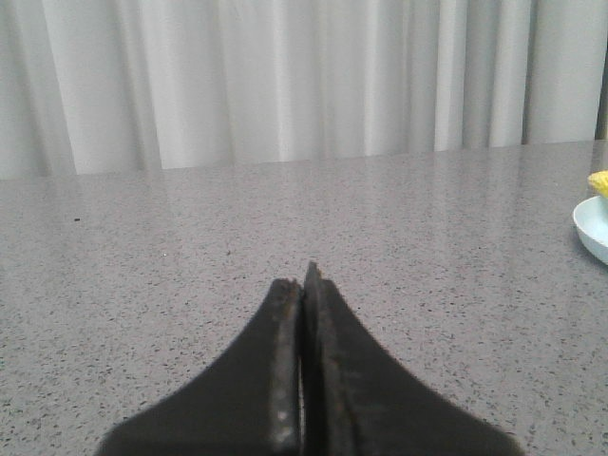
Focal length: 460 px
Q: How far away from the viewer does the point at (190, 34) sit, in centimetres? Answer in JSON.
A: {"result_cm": 64.8}
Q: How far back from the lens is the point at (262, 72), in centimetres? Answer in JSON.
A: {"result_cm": 67.2}
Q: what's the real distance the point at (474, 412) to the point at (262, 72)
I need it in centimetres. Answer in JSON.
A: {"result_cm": 55.7}
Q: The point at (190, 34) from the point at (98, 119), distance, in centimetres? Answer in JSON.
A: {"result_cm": 18.1}
